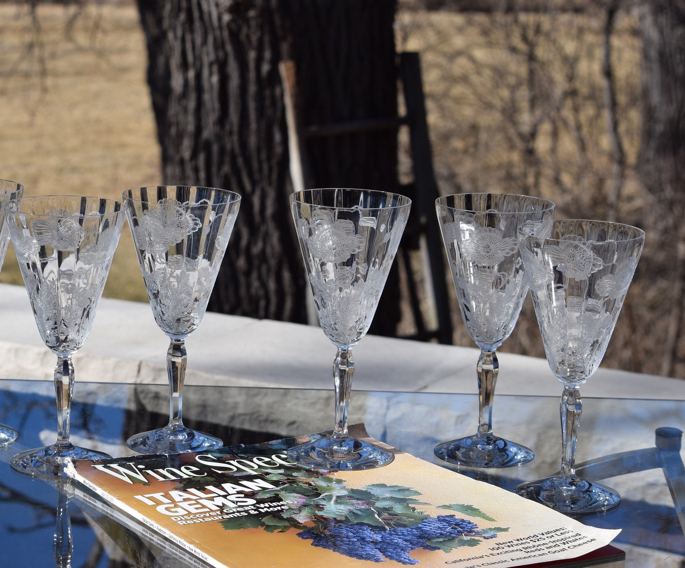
the wine glass foot at column 340, row 454 major axis length (millimetres) = 74
bigger (the magazine or the wine glass stem at column 342, row 390) = magazine
the crystal wine glass at column 578, row 333 vs the glass rim at column 601, row 223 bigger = crystal wine glass
lens-to-wine glass stem at column 342, row 390 distance (millimetres) = 982
